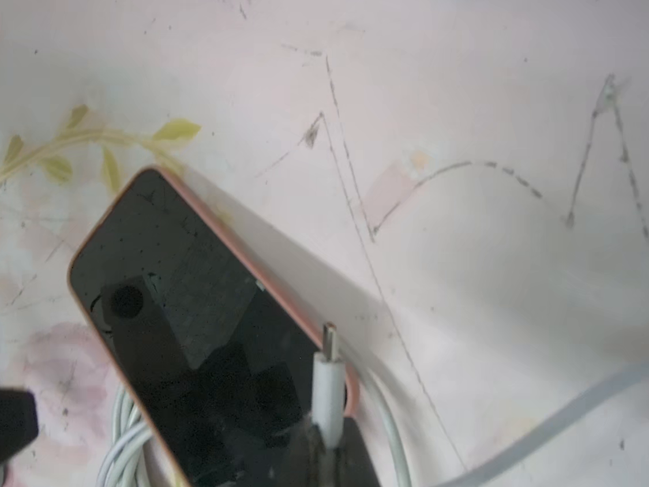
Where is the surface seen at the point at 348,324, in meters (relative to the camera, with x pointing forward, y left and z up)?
(0.168, -0.010, -0.032)

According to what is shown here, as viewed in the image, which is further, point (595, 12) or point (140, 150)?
point (140, 150)

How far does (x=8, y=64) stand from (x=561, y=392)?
34.9cm

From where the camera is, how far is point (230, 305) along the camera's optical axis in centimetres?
15.9

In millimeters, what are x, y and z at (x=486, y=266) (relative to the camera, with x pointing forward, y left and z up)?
(149, -62, -8)

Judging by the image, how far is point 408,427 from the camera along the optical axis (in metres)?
0.159

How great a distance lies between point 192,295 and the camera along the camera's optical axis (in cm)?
16.7

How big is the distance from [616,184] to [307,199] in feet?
0.383

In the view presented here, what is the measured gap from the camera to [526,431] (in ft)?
0.475

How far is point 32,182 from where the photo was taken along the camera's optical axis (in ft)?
0.779

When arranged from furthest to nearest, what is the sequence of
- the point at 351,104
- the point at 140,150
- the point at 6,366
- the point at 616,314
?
the point at 6,366 > the point at 140,150 > the point at 351,104 > the point at 616,314

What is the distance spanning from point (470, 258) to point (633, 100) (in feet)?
0.246

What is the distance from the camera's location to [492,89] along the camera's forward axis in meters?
0.148

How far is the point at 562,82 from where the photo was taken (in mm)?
140

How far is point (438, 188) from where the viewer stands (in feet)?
0.509

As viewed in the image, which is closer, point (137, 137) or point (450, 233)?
point (450, 233)

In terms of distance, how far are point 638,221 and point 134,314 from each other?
0.662 ft

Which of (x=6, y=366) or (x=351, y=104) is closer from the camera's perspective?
(x=351, y=104)

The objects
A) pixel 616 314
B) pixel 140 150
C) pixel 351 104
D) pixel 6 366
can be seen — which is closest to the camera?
pixel 616 314

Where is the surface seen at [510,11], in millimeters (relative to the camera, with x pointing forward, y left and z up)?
(146, -72, 84)

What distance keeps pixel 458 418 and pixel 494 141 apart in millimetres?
100

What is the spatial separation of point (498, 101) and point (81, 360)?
24.5 centimetres

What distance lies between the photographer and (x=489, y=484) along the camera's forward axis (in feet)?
0.490
